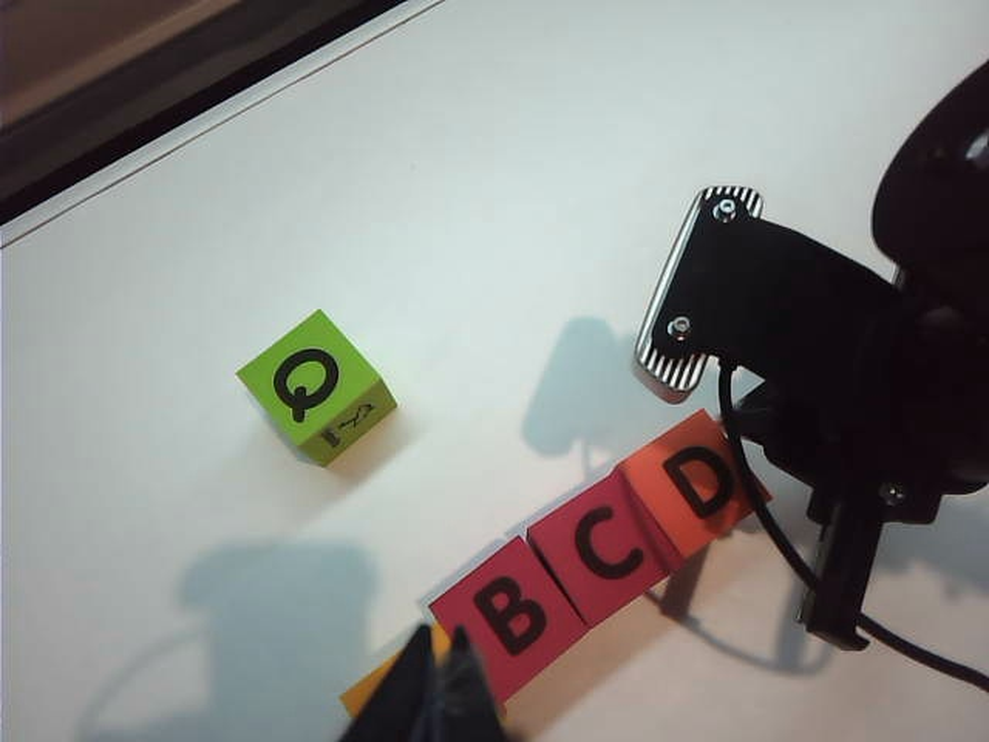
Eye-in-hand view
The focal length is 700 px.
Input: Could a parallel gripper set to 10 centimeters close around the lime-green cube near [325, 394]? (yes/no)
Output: yes
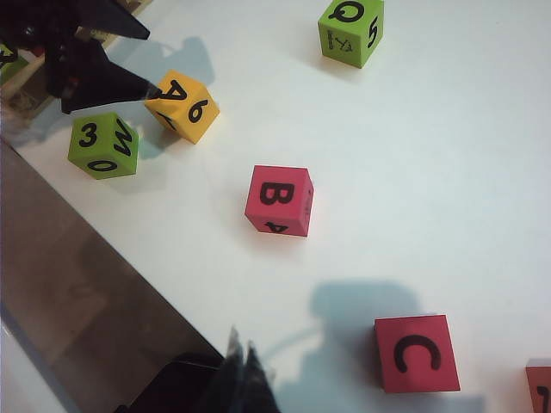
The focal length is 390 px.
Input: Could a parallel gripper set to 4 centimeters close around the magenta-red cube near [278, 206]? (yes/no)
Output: no
